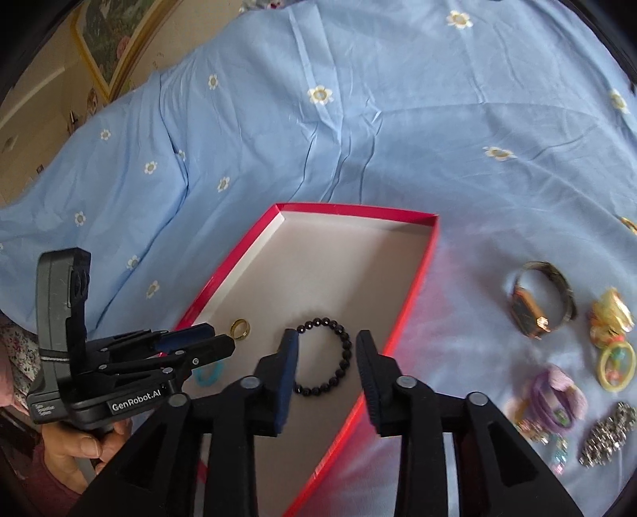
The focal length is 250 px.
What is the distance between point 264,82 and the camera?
39.7cm

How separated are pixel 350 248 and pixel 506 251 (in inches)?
6.08

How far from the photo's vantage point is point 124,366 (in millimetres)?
110

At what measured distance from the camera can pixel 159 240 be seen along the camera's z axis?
57.4 cm

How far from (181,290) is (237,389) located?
350 mm

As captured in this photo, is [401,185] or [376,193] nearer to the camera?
[401,185]

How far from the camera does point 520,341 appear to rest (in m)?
0.125

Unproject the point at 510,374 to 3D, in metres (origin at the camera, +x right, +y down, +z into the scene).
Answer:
(0.123, 0.067, 0.116)

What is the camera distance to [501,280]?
0.522 feet

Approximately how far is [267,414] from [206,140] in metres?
0.724

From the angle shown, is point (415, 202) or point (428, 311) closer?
point (428, 311)

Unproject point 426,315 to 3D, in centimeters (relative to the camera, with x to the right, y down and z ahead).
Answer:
(7.8, 3.3, 17.3)

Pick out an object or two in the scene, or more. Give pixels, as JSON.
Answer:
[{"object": "gold ring", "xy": [240, 329]}, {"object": "yellow-green ring", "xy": [616, 366]}, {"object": "blue ring", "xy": [208, 375]}, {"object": "purple band", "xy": [557, 398]}, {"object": "sparkly clip", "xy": [607, 434]}, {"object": "black bead bracelet", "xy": [331, 358]}]

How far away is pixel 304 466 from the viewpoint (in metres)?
0.130

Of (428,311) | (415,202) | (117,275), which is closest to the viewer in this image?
(428,311)

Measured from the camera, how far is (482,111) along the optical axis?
26.2 centimetres

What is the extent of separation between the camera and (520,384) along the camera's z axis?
0.108 metres

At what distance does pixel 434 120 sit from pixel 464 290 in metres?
0.302
